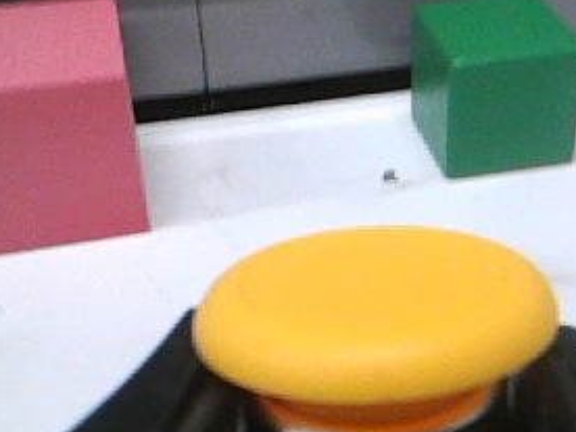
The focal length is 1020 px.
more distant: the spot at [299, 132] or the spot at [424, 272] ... the spot at [299, 132]
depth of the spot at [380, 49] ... 39.9 cm
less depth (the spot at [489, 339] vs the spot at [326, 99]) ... the spot at [489, 339]
